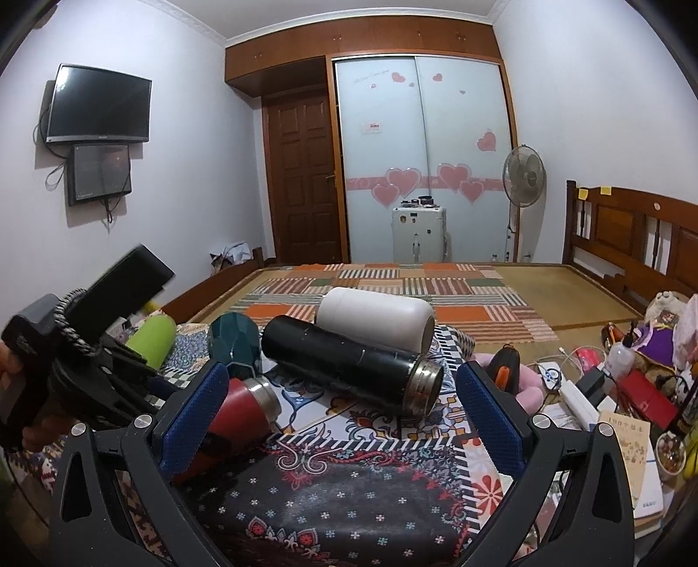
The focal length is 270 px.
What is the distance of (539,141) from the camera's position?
1.316 meters

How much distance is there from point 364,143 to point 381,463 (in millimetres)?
2210

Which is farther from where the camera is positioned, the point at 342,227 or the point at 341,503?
the point at 342,227

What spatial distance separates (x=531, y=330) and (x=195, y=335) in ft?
2.845

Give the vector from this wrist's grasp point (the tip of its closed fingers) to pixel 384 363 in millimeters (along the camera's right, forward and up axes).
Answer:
(36, 99, -28)

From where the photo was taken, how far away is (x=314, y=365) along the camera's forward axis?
26.8cm

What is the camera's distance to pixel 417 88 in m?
1.681

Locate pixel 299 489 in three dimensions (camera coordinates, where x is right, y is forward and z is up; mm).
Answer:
(-32, 162, -152)

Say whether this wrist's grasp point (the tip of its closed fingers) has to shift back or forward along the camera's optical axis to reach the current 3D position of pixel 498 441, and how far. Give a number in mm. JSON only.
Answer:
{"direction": "back", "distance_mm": 60}

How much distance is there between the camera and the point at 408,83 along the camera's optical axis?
5.494ft

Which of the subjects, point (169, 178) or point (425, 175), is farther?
point (425, 175)

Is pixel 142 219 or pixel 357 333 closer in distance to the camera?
pixel 357 333

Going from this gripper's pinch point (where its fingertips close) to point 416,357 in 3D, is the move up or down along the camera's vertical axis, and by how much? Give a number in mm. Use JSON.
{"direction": "down", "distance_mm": 24}

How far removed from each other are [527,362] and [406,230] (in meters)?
1.378

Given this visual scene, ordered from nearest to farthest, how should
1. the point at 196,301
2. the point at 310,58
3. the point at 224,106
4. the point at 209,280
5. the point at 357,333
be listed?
the point at 357,333 → the point at 196,301 → the point at 209,280 → the point at 310,58 → the point at 224,106

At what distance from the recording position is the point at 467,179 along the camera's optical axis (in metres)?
1.886

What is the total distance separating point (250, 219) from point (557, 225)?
2726 mm

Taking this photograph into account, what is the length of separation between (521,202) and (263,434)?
1913 mm

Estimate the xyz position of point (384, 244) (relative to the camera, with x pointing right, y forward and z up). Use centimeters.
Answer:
(36.0, 222.4, 37.7)

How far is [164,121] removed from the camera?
1.245 m

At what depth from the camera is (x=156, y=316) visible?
1.236ft

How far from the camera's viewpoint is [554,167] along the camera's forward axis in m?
1.220

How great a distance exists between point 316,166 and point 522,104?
2.107 metres

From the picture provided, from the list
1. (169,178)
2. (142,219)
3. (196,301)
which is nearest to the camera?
(196,301)

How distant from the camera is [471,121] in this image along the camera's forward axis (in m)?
1.693

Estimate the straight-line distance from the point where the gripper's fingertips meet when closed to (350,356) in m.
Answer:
0.120

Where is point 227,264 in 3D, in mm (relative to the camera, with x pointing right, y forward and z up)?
(-870, 1944, 192)
